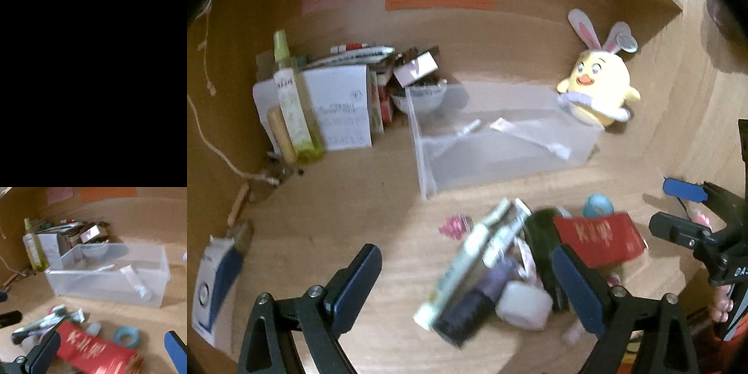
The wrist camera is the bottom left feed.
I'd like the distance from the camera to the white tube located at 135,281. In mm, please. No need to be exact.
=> 212 mm
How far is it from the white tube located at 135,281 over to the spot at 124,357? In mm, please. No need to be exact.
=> 125 mm
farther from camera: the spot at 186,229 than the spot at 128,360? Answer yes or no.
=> Yes
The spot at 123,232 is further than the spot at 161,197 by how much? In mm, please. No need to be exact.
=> 134 mm
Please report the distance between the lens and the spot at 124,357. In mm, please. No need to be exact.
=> 139 mm
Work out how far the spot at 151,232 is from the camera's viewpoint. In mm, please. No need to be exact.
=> 381 mm
